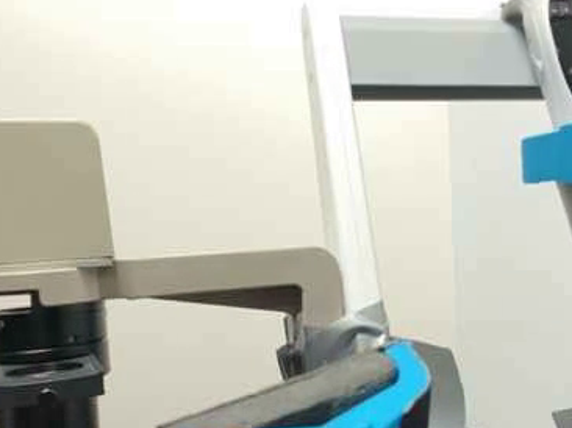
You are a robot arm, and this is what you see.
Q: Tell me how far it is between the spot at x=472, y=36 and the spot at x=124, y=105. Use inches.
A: 24.8
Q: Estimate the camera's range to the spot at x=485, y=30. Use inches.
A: 17.0
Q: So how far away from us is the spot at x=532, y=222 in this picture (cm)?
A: 63.6
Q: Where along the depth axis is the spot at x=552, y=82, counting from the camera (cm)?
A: 40.1
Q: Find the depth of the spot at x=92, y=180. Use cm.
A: 32.8
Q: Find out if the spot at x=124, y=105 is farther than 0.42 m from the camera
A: yes
